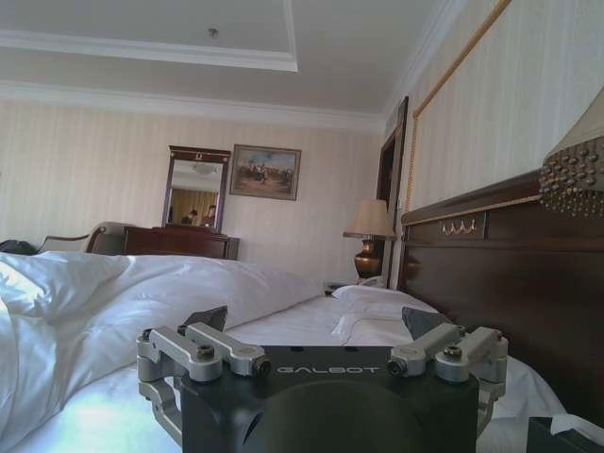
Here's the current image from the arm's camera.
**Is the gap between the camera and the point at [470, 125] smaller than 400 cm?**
yes

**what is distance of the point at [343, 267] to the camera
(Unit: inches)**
168.4 in

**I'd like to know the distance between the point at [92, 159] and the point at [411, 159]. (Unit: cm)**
378.0 cm

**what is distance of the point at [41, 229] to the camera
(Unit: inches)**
175.7 in

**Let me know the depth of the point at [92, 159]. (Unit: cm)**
447.4 cm

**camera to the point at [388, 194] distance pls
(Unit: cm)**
404.9 cm

